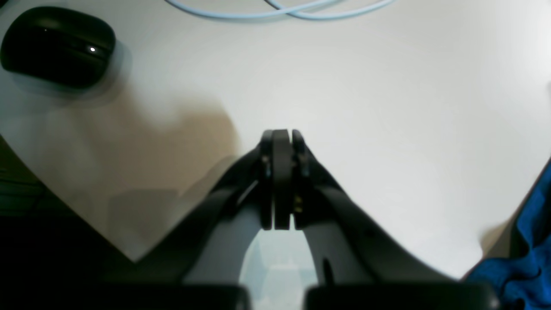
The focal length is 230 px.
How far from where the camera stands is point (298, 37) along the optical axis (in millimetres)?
194

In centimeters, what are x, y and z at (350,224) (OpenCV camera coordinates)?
(1.9, 1.8, 6.3)

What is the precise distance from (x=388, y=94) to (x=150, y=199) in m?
0.197

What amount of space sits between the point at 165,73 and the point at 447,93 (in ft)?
0.739

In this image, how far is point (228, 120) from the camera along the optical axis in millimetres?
184

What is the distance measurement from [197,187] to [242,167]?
9.6 centimetres

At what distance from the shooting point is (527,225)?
154mm

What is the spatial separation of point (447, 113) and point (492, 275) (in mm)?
113

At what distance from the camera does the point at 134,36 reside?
20.6 centimetres

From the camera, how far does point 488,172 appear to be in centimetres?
16.0

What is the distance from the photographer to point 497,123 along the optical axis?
0.166 metres

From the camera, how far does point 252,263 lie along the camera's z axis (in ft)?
0.522

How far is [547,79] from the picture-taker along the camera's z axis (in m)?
0.169

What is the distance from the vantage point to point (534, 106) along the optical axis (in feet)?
0.545

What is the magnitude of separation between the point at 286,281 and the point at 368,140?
0.114m

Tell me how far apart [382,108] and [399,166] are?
45 mm

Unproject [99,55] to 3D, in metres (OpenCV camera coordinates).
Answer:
(-0.144, -0.081, 0.185)

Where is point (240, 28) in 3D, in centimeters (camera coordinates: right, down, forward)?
(-3.4, -11.1, 20.1)
